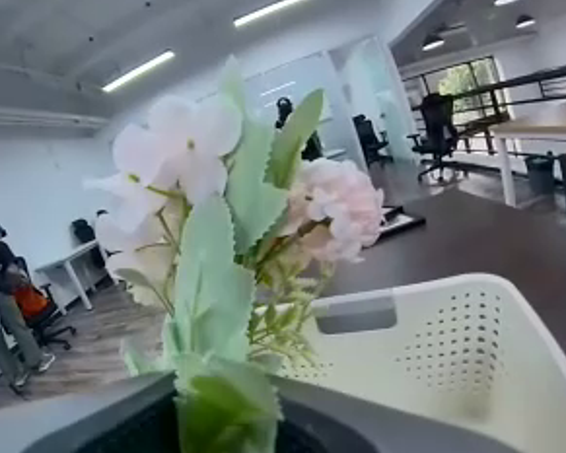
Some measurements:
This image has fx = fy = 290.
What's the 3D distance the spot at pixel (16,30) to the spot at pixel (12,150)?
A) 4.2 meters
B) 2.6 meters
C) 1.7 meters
C
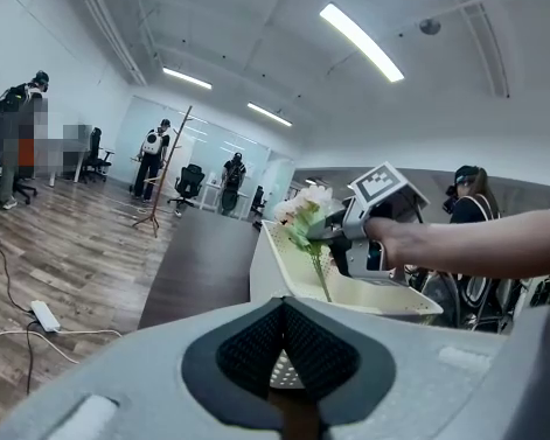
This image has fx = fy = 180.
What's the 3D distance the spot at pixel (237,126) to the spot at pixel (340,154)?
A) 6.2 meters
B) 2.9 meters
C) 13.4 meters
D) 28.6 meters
B
